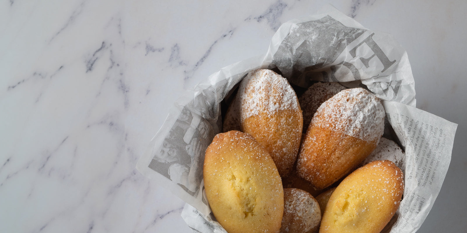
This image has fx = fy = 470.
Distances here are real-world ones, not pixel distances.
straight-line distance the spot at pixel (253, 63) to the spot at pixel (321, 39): 2 inches
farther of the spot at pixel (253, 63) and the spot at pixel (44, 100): the spot at pixel (44, 100)
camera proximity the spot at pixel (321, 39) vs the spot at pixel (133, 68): the spot at pixel (321, 39)
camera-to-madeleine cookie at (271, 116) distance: 12 inches
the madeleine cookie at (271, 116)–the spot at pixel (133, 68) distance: 5 inches
